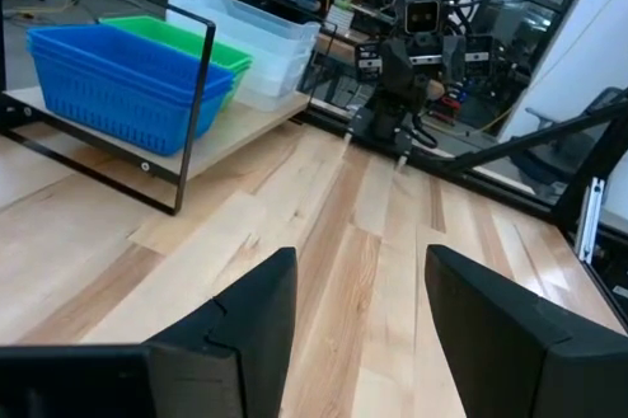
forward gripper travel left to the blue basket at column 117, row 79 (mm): 263
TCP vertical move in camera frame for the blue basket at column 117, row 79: up
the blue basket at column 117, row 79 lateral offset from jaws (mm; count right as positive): -186
